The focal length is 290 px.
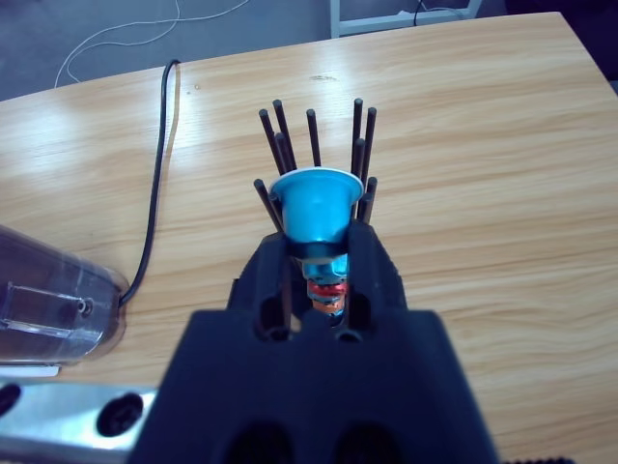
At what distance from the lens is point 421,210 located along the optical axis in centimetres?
31.4

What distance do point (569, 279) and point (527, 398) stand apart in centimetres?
12.3

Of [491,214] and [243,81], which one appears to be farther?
[243,81]

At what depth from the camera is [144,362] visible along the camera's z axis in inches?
11.02

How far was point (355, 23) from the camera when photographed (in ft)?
4.796

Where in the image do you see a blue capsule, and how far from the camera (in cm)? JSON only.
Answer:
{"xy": [318, 205], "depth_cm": 9.5}

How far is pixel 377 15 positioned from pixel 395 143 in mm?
1671

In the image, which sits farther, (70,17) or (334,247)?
(70,17)

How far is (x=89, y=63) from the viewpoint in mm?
1602

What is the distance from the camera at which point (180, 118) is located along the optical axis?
387mm

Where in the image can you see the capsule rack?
[315,136]

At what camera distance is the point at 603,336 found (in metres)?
0.257

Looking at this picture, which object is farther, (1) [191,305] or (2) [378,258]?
(1) [191,305]

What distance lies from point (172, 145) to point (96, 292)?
8.08 inches

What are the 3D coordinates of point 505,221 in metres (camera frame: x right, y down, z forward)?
(0.199, -0.025, 0.302)

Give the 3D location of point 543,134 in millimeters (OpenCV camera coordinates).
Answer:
(267, -130, 334)

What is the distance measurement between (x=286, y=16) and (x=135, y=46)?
0.882 metres

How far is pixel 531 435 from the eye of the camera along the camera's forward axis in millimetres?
235

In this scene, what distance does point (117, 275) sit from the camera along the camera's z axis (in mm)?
305

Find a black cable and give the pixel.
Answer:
(155, 183)
